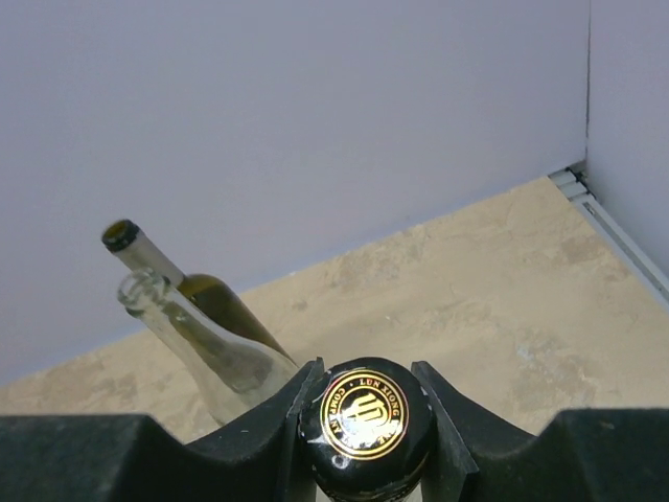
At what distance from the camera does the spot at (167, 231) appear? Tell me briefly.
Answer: Looking through the camera, the spot at (167, 231) is about 25 in away.
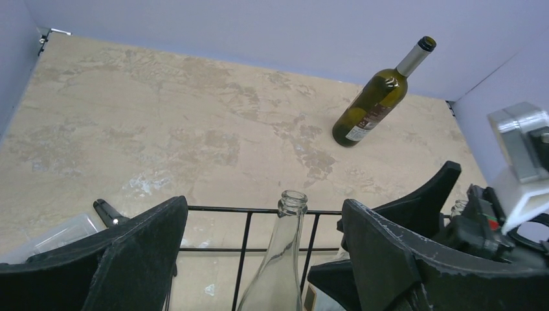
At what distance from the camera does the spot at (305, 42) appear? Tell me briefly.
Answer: Looking through the camera, the spot at (305, 42) is about 27 in away.
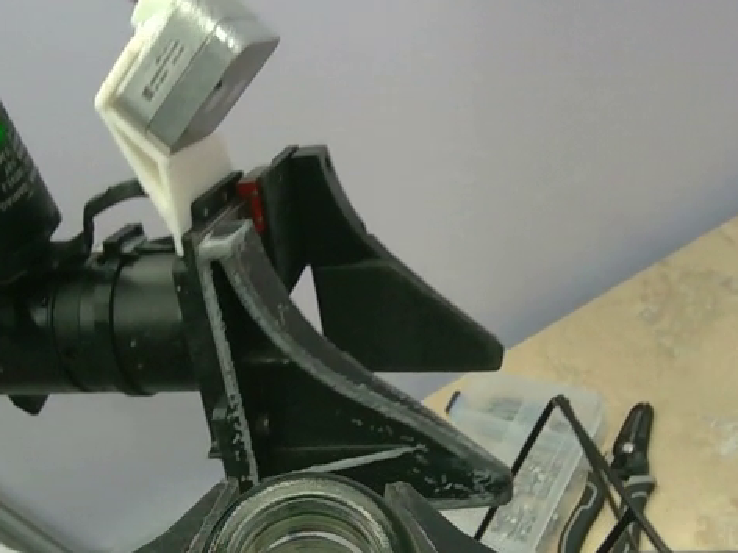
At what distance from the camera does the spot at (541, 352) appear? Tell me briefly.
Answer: Looking through the camera, the spot at (541, 352) is about 28 in away.
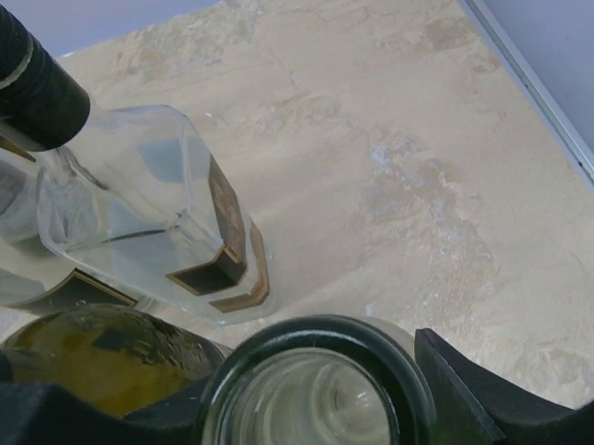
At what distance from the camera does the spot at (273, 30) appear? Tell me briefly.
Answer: Looking through the camera, the spot at (273, 30) is about 19 in away.
